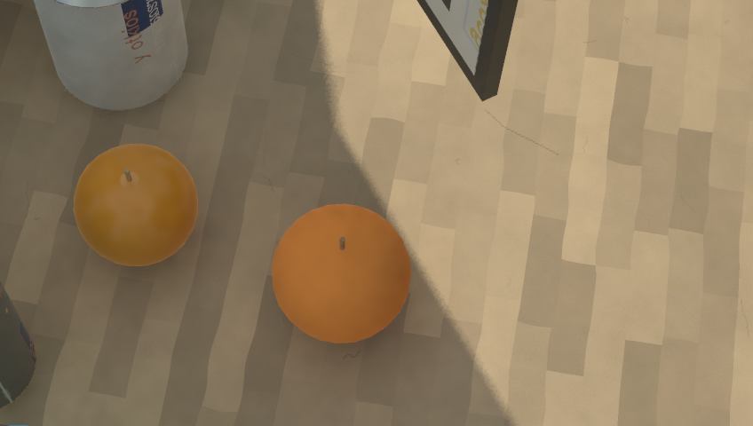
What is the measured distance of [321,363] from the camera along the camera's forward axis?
725mm

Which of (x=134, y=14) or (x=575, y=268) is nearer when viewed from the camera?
(x=134, y=14)

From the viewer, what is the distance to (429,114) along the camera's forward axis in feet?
2.586

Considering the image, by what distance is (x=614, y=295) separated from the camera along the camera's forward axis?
746 mm

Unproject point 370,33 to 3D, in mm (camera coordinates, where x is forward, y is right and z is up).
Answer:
(809, -3, 102)

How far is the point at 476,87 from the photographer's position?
0.661 metres

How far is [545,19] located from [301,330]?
0.235m

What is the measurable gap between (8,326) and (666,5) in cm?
41.5

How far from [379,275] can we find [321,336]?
0.044 meters

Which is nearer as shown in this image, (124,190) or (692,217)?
(124,190)

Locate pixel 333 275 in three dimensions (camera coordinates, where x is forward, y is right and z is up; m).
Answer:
(0.678, -0.021, -0.030)

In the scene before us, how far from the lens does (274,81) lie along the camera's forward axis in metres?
0.794

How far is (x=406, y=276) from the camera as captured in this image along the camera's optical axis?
0.698 meters

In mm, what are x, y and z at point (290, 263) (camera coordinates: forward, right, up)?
(688, -41, -24)

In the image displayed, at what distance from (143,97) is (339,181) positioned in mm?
116

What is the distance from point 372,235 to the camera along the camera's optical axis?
68.9 centimetres

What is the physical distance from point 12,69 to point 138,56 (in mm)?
97

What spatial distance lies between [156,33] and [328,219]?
0.445ft

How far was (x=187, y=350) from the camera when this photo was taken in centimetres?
72.6

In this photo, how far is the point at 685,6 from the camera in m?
0.824
